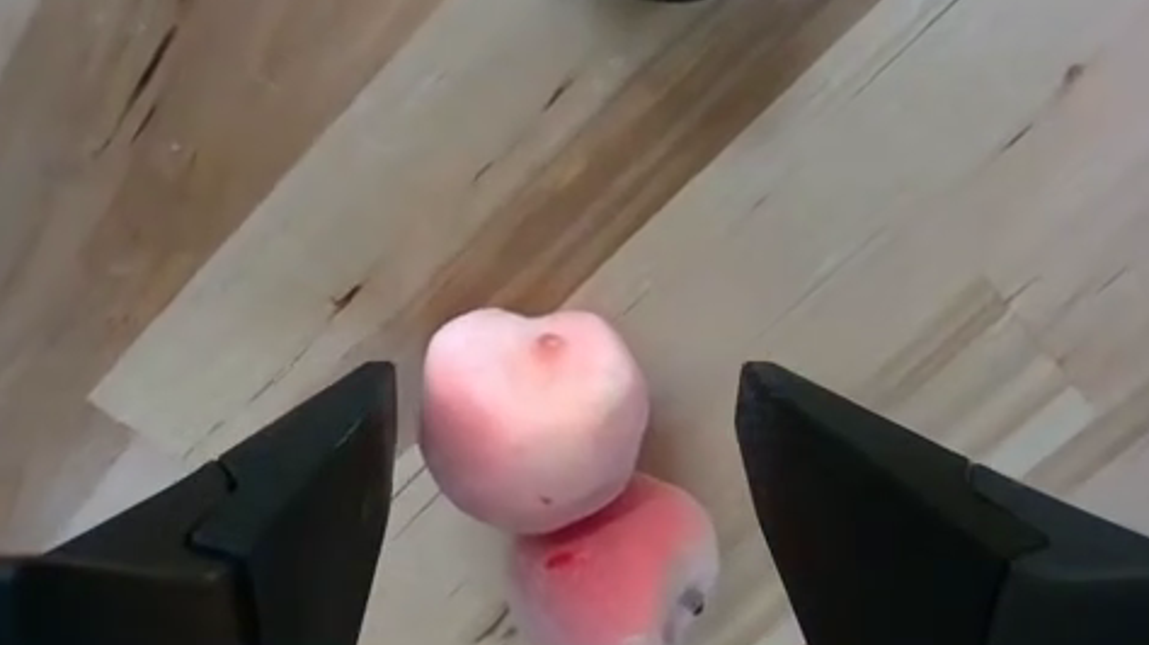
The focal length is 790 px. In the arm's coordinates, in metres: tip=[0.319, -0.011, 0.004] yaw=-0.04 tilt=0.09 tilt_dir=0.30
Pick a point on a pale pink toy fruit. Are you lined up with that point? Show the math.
Pale pink toy fruit: at (536, 389)
Going straight down, the gripper lands at: (584, 402)
Error right in the image ≈ -0.007 m
Error up in the image ≈ 0.006 m
Image right, in the arm's axes = (cos(yaw), sin(yaw)) = (cos(-0.04), sin(-0.04)) = (0.999, -0.040)
Image up, in the arm's axes = (-sin(yaw), cos(yaw)) = (0.040, 0.999)
Move = error right × image right + error up × image up = -0.007 × (0.999, -0.040) + 0.006 × (0.040, 0.999) = (-0.007, 0.006) m
New position = tip + move = (0.319, -0.011) + (-0.007, 0.006) = (0.312, -0.005) m
Distance to move = √((-0.007)² + 0.006²) = 0.009 m
Lined up (within 0.02 m)? 0.009 < 0.02, so yes
